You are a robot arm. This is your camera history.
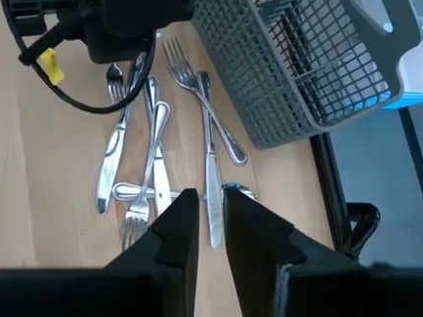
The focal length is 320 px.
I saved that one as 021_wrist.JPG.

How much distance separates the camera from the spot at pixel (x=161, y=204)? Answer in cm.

approximately 38.2 cm

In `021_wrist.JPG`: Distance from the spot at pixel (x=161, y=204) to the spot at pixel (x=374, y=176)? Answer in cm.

approximately 144.5 cm

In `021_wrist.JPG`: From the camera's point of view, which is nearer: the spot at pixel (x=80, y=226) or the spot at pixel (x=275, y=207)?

the spot at pixel (x=80, y=226)

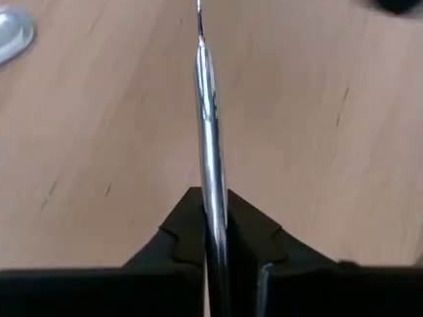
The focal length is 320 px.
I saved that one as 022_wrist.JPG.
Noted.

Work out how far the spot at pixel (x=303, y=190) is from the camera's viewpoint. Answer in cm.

approximately 17.7 cm

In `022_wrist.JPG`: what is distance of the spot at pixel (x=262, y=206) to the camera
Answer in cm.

approximately 17.0 cm

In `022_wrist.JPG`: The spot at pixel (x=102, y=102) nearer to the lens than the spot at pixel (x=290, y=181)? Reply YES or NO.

YES

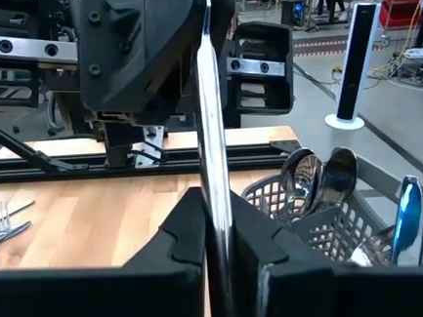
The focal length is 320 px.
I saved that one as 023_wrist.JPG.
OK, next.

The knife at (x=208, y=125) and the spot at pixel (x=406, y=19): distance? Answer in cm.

approximately 522.7 cm

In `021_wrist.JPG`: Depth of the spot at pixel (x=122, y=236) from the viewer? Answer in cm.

approximately 36.5 cm

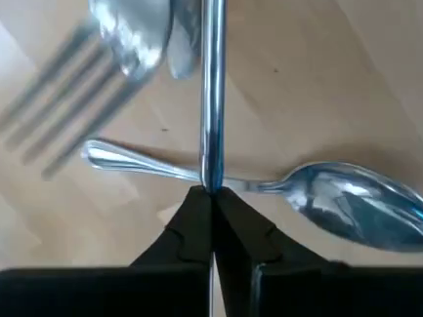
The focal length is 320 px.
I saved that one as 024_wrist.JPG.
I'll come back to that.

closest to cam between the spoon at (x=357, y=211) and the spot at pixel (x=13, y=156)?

the spoon at (x=357, y=211)

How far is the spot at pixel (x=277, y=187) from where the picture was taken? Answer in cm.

approximately 15.8 cm

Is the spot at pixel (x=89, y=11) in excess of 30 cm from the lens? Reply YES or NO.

NO

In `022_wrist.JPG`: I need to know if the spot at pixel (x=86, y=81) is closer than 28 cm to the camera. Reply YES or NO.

YES

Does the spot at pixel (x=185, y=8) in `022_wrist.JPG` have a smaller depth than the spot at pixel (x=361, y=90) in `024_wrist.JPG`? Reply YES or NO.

NO

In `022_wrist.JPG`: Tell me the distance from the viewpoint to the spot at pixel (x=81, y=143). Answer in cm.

approximately 14.6 cm

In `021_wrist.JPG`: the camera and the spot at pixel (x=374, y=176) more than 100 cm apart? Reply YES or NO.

YES

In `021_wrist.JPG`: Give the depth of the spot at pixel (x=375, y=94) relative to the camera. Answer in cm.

approximately 35.6 cm

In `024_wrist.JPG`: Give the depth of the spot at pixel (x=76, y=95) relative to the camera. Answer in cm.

approximately 17.7 cm

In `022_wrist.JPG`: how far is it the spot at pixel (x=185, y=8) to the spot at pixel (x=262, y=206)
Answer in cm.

approximately 11.2 cm

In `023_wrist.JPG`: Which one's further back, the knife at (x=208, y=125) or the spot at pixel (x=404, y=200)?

the spot at pixel (x=404, y=200)

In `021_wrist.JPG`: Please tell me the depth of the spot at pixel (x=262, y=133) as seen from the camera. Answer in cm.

approximately 41.8 cm

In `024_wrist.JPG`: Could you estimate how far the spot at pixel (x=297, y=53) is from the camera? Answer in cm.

approximately 12.7 cm

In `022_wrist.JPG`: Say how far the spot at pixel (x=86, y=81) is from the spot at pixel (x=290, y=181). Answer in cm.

approximately 11.7 cm

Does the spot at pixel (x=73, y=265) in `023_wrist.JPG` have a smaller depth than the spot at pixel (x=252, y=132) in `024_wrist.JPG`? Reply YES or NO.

NO

